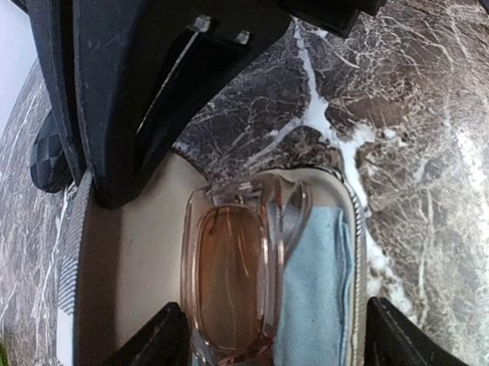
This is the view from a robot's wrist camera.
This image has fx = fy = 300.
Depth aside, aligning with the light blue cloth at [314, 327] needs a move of 1.3 cm to the right and 0.4 cm down.
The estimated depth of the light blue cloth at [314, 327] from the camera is 9.2 cm.
